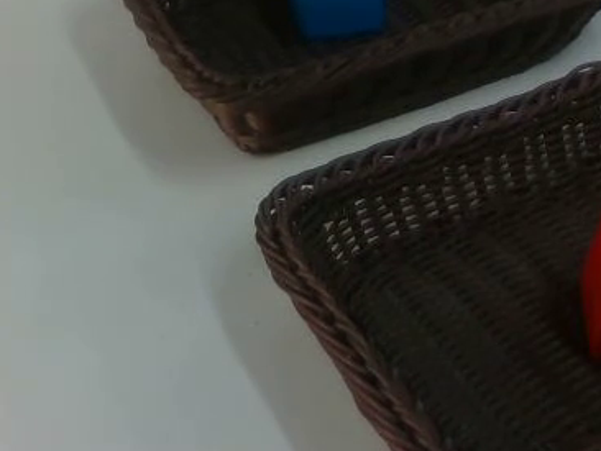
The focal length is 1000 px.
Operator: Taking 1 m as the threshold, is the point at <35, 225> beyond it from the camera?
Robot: No.
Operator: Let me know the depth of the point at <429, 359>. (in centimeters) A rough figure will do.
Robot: 47 cm.
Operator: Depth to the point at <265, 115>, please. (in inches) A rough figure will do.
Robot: 21 in.
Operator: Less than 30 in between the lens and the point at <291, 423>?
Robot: Yes.
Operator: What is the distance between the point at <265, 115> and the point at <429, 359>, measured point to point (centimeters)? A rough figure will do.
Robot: 16 cm.
